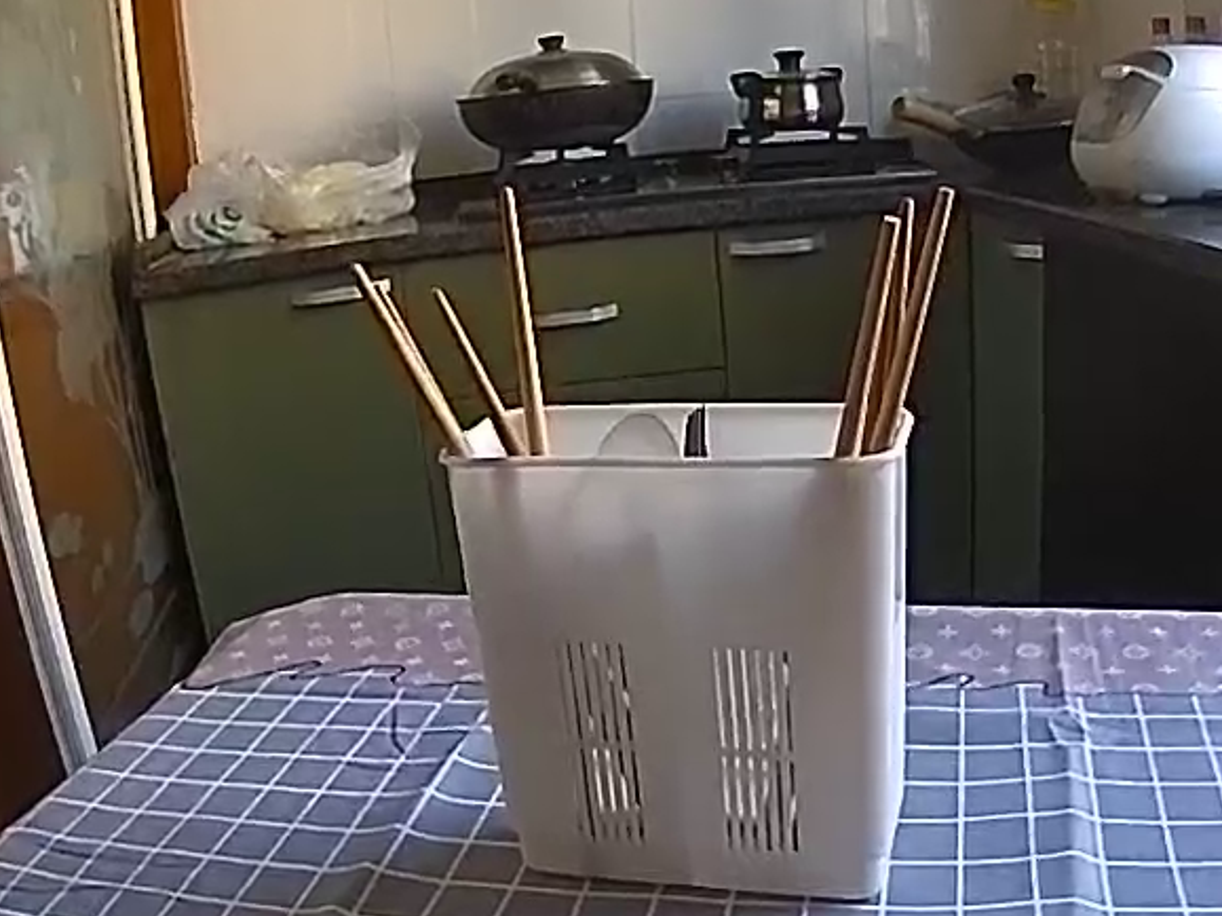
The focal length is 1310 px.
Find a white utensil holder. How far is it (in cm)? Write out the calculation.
Position in the image: (689, 632)
Opposite edges: (481, 648), (903, 650)
Apparent size = √((903 − 481)² + (650 − 648)²) = 422 px
Real size ≈ 13.7 cm
Depth = focal length × real size / apparent size = 1310 × 13.7 / 422 = 42.5 cm
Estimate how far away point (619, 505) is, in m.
0.390
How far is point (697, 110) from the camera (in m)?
2.318
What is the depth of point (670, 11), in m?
2.247
